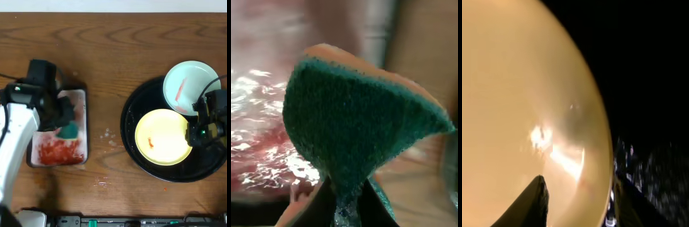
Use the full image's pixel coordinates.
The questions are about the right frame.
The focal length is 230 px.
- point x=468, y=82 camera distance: 0.12 meters
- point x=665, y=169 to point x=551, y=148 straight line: 0.06 meters
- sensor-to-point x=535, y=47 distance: 0.11 meters
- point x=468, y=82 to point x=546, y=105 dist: 0.04 meters
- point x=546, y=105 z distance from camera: 0.11 meters
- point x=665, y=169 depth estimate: 0.11 meters
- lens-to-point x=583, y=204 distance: 0.12 meters
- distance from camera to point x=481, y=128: 0.13 meters
